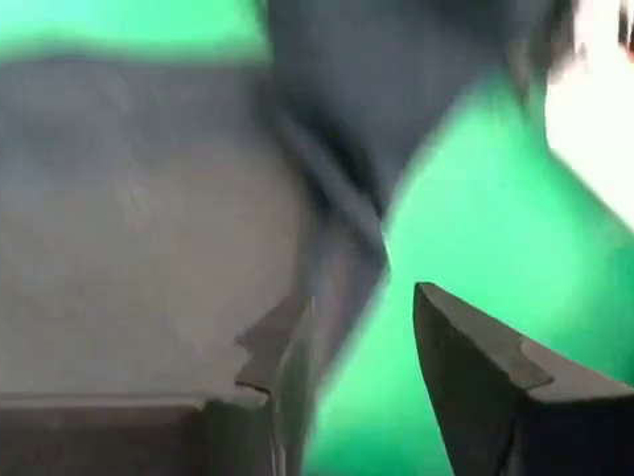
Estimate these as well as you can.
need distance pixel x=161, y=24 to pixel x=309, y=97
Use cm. 9.7 cm
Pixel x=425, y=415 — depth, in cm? 27.2 cm
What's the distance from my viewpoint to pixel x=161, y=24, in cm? 24.8 cm
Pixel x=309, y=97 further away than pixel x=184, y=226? yep
